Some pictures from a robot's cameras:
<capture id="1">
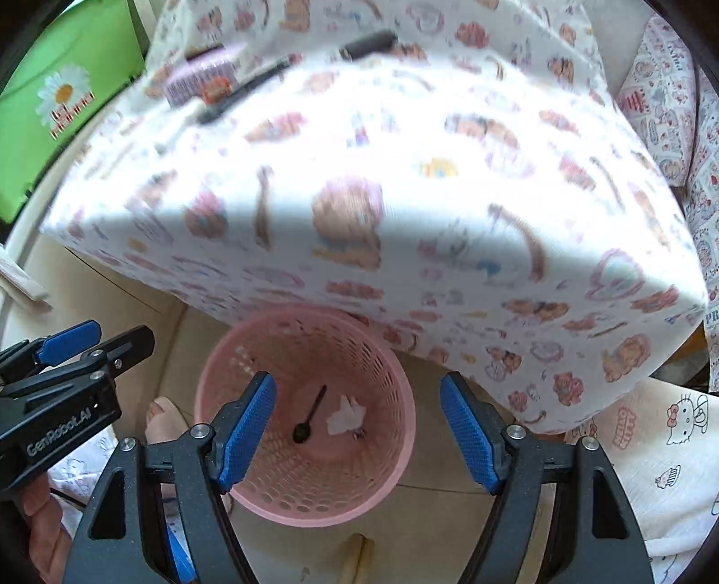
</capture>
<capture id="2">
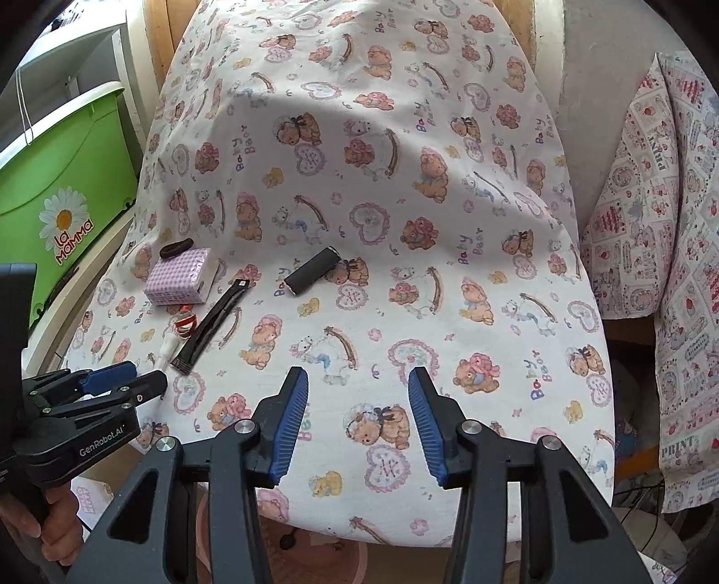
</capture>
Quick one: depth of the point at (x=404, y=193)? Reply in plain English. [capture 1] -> The camera sees the point at (x=404, y=193) at a depth of 8.8 cm.
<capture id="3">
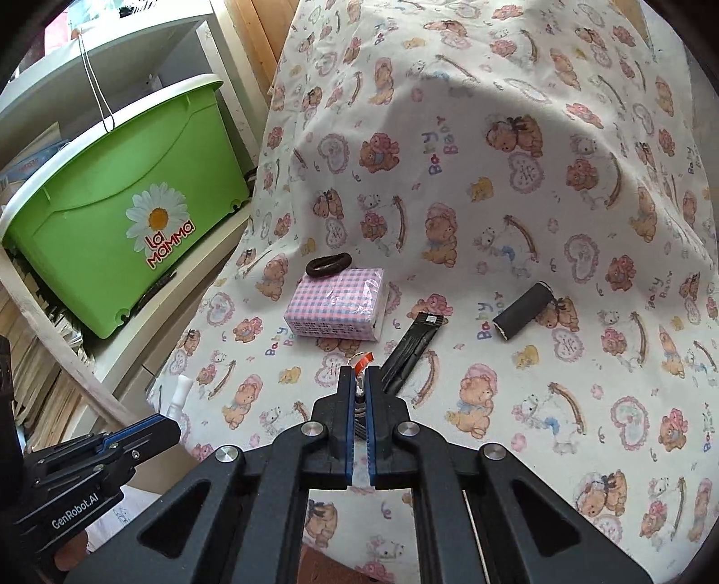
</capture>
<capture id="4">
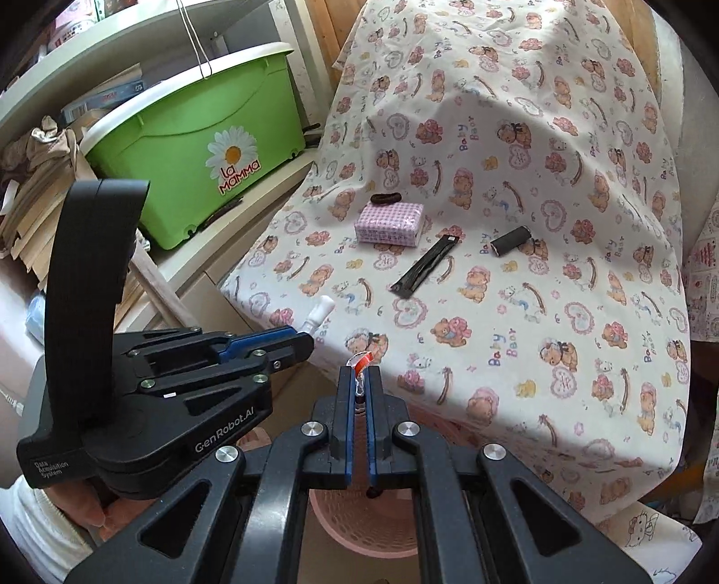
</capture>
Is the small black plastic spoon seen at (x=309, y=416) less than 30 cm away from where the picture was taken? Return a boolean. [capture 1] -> False
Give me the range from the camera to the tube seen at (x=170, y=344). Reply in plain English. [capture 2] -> The camera sees the tube seen at (x=170, y=344) at a depth of 19.3 cm.
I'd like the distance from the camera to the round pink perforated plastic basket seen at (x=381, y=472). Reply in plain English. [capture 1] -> From where the picture was taken, the round pink perforated plastic basket seen at (x=381, y=472) is about 24.8 cm away.
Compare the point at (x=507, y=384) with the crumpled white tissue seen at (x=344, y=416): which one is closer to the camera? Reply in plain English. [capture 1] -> For the point at (x=507, y=384) versus the crumpled white tissue seen at (x=344, y=416), closer to the camera is the point at (x=507, y=384).
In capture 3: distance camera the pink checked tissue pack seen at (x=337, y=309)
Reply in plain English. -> The pink checked tissue pack seen at (x=337, y=309) sits 19.7 cm from the camera.
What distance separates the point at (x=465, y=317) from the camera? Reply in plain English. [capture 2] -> The distance between the lens and the point at (x=465, y=317) is 19.4 cm.
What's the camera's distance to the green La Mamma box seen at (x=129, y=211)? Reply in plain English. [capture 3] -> Relative to the camera, the green La Mamma box seen at (x=129, y=211) sits at a depth of 28.5 cm.
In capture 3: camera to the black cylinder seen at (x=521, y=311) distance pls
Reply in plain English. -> Seen from the camera, the black cylinder seen at (x=521, y=311) lies at a depth of 16.6 cm.
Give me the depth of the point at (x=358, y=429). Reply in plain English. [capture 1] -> The estimated depth of the point at (x=358, y=429) from the camera is 42.9 cm.
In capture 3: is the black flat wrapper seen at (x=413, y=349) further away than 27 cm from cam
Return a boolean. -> False
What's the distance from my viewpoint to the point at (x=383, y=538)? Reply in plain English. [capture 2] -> The depth of the point at (x=383, y=538) is 10.4 cm.
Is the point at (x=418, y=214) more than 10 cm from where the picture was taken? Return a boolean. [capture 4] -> True
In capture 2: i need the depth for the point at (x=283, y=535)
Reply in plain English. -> Looking through the camera, the point at (x=283, y=535) is about 11.2 cm away.
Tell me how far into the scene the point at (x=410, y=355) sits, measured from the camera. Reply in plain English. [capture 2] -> The point at (x=410, y=355) lies at roughly 18.2 cm from the camera.
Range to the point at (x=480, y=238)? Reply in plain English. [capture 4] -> Looking through the camera, the point at (x=480, y=238) is about 29.1 cm away.
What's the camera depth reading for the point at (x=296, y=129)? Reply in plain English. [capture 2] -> The point at (x=296, y=129) is at a depth of 18.9 cm.
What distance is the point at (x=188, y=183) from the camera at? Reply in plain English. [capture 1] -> As far as I can tell, the point at (x=188, y=183) is 10.3 cm from the camera.
